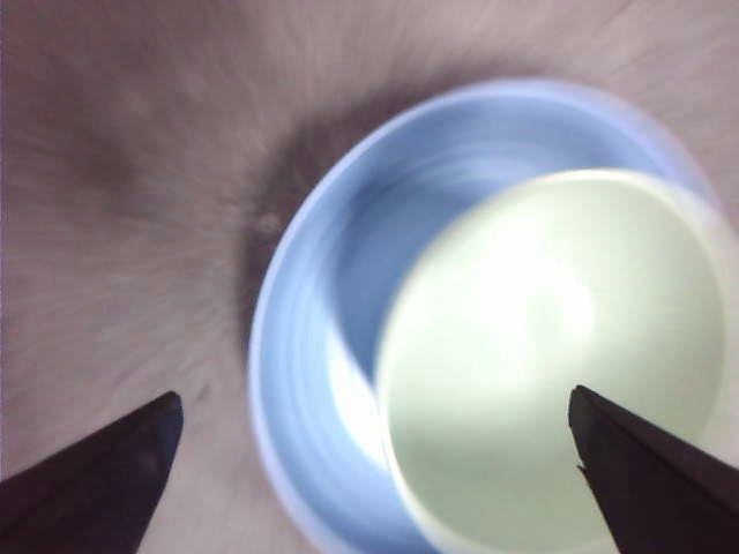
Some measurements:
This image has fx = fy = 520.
- The bowl at (x=543, y=358) vs the plate at (x=306, y=346), which is nearer the lens?
= plate
- The surface at (x=222, y=317) vs the surface at (x=573, y=176), which is nearer the lens?
= surface at (x=573, y=176)
- How far is the surface at (x=68, y=382) from me, looking through this camera? Report lengths in inches. A rough figure will do. Leave out the unit.
= 8
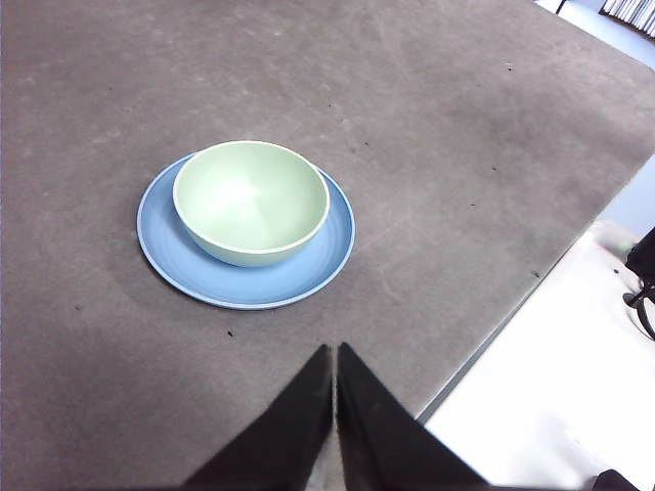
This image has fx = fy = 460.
- The surface at (x=602, y=182) vs the bowl at (x=253, y=195), which is nearer the lens?
= bowl at (x=253, y=195)
- The surface at (x=177, y=458) vs the surface at (x=101, y=152), which is nearer the lens?
= surface at (x=177, y=458)
- How far is the surface at (x=170, y=376) from me, looking through this camera? Report lengths in inches. A rough figure will do. Leave out the unit.
= 14
